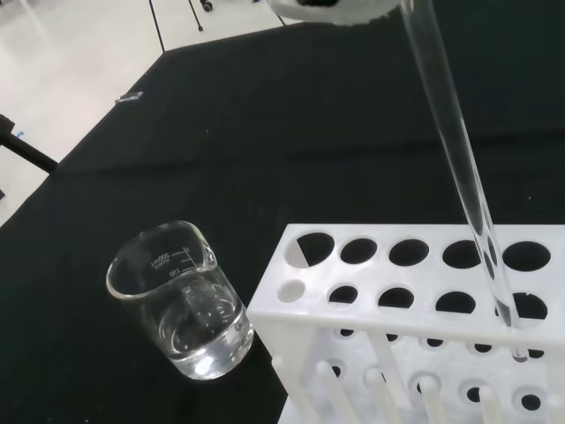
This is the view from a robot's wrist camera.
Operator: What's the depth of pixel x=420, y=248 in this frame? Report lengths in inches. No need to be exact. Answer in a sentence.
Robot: In camera coordinates, pixel x=420, y=248 has a depth of 12in.
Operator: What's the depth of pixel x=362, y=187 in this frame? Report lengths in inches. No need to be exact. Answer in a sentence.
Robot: In camera coordinates, pixel x=362, y=187 has a depth of 19in.
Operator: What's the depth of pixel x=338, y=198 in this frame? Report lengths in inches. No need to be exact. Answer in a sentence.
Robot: In camera coordinates, pixel x=338, y=198 has a depth of 19in.
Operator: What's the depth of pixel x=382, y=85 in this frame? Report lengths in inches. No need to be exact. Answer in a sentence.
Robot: In camera coordinates, pixel x=382, y=85 has a depth of 24in.
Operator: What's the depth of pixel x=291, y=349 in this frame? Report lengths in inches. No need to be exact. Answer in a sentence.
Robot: In camera coordinates, pixel x=291, y=349 has a depth of 13in.
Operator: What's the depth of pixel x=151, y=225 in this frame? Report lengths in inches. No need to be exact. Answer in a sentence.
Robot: In camera coordinates, pixel x=151, y=225 has a depth of 22in.
